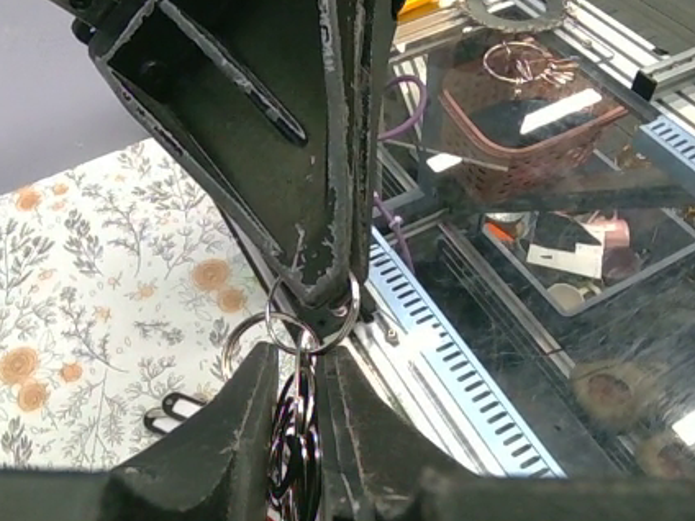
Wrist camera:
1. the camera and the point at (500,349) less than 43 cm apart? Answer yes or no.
no
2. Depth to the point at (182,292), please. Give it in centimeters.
~62.8 cm
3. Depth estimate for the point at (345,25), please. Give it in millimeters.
~143 mm
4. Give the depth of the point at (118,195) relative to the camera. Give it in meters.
~0.716 m
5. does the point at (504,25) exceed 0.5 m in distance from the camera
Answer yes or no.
yes
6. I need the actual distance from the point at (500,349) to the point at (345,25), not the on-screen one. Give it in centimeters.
~47.4 cm
